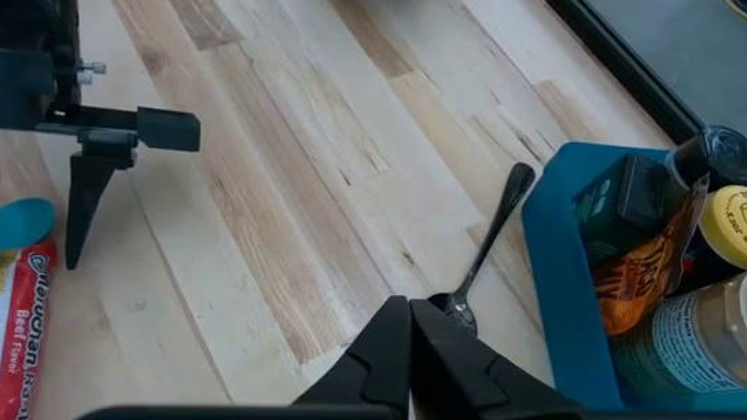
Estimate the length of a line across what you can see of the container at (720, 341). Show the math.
Real size ≈ 5.6 cm
Edge pixels: (706, 289), (716, 391)
Apparent size = √((716 − 706)² + (391 − 289)²) = 102 px
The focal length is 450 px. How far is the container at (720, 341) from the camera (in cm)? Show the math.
Depth = focal length × real size ÷ apparent size = 450 × 5.6 ÷ 102 = 24.7 cm
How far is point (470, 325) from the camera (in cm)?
29.5
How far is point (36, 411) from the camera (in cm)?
24.3
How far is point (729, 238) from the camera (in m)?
0.24
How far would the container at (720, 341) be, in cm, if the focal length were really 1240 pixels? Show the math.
Depth = focal length × real size ÷ apparent size = 1240 × 5.6 ÷ 102 = 68.1 cm
